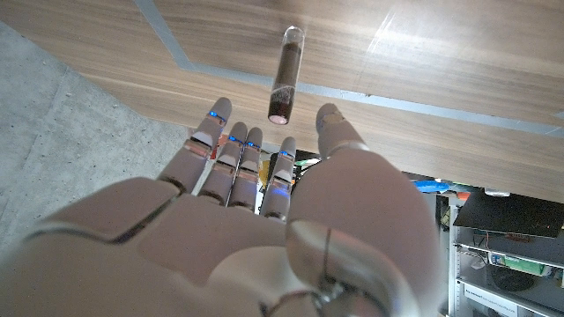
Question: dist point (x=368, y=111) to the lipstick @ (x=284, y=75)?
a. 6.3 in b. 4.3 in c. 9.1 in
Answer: a. 6.3 in

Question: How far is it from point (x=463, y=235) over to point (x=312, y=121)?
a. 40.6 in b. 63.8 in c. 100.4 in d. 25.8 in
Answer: c. 100.4 in

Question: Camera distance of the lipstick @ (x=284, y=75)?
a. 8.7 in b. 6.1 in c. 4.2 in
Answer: b. 6.1 in

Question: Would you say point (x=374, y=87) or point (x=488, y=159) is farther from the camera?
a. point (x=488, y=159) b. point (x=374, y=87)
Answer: a. point (x=488, y=159)

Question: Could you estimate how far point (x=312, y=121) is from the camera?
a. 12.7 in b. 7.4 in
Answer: a. 12.7 in

